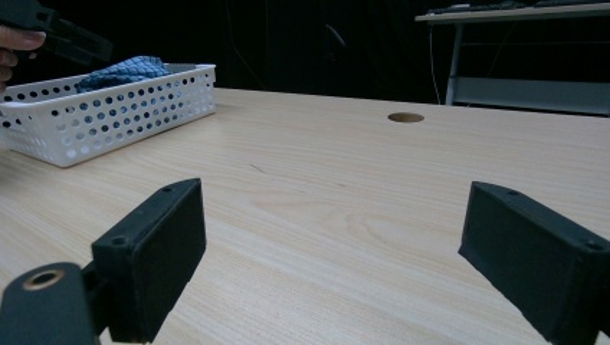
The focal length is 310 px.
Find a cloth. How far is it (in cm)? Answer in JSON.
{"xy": [127, 71], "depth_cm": 43.1}
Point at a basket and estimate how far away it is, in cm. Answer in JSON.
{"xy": [108, 122], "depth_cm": 36.5}
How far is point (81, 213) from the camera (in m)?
0.255
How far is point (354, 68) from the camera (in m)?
1.932
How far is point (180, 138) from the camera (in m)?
0.406
